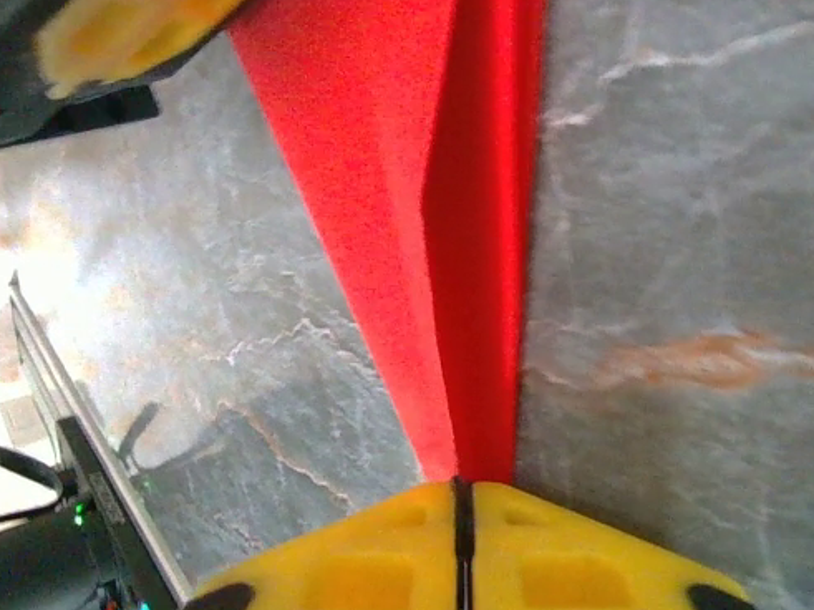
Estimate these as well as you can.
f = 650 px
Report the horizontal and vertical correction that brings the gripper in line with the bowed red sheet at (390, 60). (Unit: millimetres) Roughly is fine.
left by 11, then up by 60

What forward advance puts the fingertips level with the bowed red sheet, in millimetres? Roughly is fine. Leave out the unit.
25

